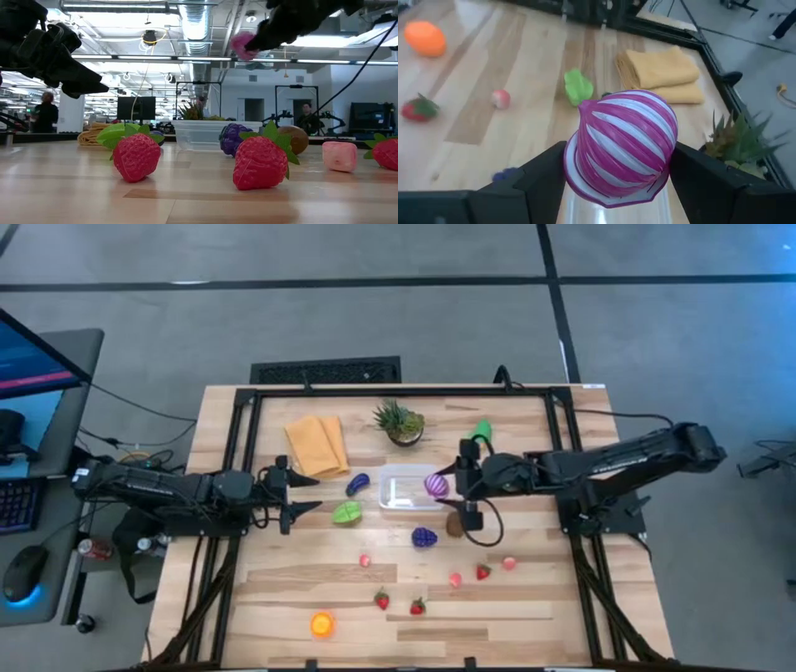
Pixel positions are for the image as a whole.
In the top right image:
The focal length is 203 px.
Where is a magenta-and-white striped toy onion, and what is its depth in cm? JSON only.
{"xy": [625, 146], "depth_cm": 7.7}
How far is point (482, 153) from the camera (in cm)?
27.6
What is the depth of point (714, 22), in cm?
313.6
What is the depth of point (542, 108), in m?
0.349
